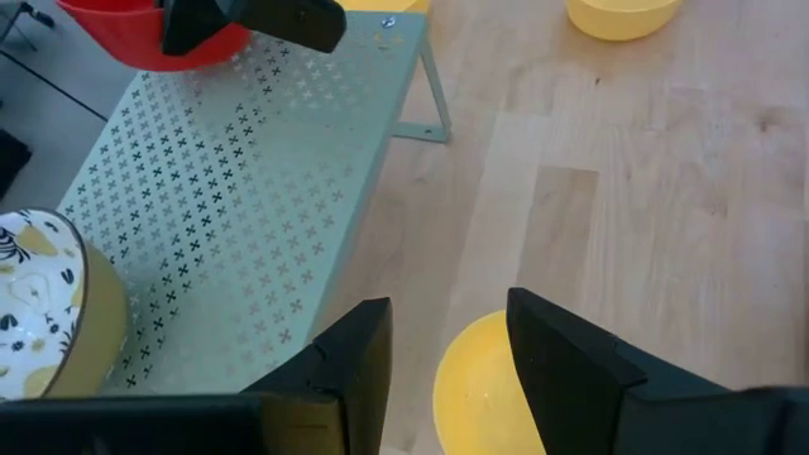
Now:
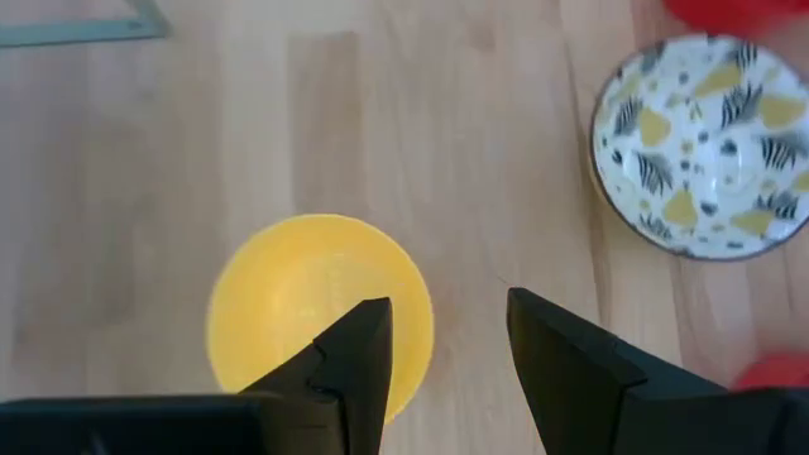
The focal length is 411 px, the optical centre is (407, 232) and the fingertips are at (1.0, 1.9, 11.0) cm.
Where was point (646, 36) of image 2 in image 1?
out of view
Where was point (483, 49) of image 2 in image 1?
[712, 213]
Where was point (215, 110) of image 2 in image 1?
[469, 206]
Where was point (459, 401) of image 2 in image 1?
out of view
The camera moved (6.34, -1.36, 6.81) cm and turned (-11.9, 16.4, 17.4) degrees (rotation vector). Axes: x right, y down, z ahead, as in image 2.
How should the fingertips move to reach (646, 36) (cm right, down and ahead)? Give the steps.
Match in image 1: out of view, so can't triangulate
Depth ~ 27.1 cm
Right of the camera ~ 16.0 cm
Down from the camera ~ -13.1 cm
Offset = (right, down, depth) - fingertips = (16.0, -13.1, 27.1) - (1.0, 1.9, 11.0) = (15.0, -15.0, 16.1) cm
Between the fingers? no
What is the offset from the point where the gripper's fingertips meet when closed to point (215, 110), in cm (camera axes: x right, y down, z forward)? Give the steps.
Match in image 1: (469, 206)
Lens distortion: small
With the camera's turn undone = (469, 206) rotated by (11.9, -16.4, -17.4) degrees = (328, 118)
Parallax in x = 328 - 215 = 113 px
Pixels from centre = 328 - 407 = -79 px
Depth = (focal length * move right - pixels from centre * move ahead) / parallax = (411 * 6.34 - (-79) * 6.81) / 113 = (2605.74 - (-537.99)) / 113 = 3143.73 / 113 = 27.8 cm
Right of the camera ~ -13.2 cm
Down from the camera ~ -8.3 cm
Offset = (right, down, depth) - fingertips = (-13.2, -8.3, 27.8) - (1.0, 1.9, 11.0) = (-14.2, -10.2, 16.8) cm
Between the fingers? no
